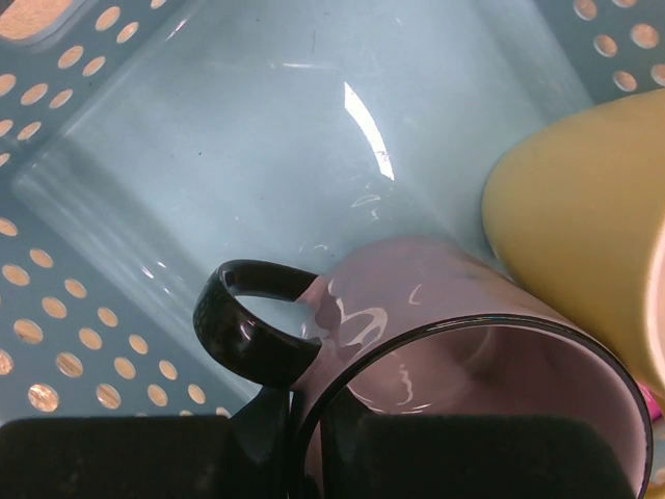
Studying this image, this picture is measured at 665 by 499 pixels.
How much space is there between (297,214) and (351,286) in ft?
0.19

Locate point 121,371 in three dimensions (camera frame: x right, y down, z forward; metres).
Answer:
(-0.070, 0.040, 0.144)

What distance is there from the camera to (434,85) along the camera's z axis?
0.17 meters

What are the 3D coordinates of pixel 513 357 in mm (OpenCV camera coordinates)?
(57, 34, 144)

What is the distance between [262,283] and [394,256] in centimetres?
4.4

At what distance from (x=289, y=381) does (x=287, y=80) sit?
0.362 ft

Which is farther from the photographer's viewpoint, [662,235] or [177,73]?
[177,73]

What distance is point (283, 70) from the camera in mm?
164

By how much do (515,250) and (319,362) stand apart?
0.281 feet

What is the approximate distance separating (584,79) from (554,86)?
1.1 centimetres

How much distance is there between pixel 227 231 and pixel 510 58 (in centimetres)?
12.8

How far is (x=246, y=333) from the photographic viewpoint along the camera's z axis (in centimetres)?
10.3

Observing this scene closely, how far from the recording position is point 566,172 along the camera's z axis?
130 millimetres

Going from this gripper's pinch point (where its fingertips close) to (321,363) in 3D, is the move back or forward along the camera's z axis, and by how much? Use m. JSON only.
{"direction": "back", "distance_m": 0.041}

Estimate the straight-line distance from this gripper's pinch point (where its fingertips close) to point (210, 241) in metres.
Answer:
0.07

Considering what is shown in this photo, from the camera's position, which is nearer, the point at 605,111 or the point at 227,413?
the point at 605,111

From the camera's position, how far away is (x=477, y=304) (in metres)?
0.10

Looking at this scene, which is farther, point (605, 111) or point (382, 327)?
point (605, 111)

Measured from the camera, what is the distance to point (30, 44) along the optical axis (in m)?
0.10

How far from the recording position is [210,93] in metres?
0.16

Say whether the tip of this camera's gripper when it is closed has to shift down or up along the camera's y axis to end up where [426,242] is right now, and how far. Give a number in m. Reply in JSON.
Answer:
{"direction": "up", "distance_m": 0.040}

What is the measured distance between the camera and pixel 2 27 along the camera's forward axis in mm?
91

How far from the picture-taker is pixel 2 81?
0.346 feet

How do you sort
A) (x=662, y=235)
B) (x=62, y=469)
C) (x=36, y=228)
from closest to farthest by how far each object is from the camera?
(x=62, y=469) → (x=662, y=235) → (x=36, y=228)

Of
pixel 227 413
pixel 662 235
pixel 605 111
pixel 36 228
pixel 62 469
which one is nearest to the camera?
pixel 62 469

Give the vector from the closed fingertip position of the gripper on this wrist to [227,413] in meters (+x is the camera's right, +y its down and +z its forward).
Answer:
(-0.034, 0.028, 0.033)

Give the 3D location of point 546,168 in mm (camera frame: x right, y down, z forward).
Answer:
(66, -25, 143)
